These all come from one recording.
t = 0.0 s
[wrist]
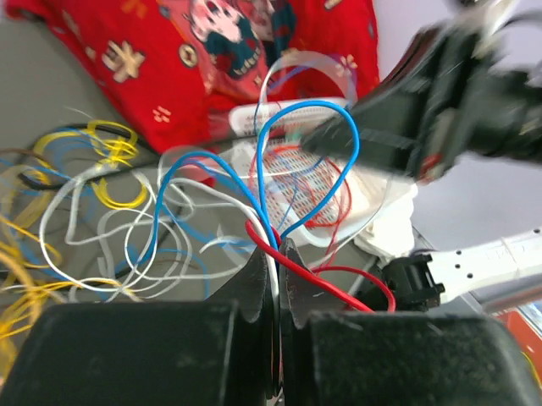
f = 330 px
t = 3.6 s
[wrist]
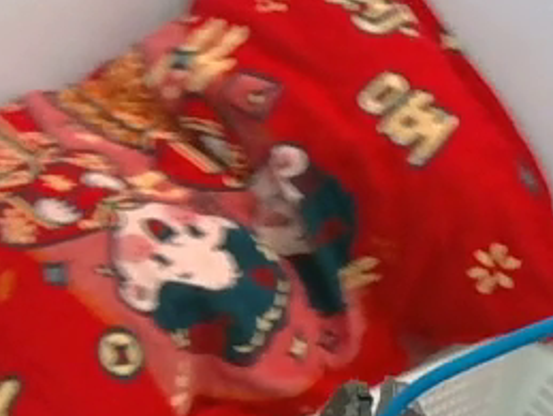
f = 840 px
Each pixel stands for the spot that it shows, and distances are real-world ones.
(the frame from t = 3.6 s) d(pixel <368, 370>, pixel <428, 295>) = 3.7 inches
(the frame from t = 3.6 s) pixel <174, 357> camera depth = 23.7 inches
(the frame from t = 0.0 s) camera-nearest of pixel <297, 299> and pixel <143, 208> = Pixel <297, 299>
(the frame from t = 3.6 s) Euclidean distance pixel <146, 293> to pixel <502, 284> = 11.8 inches
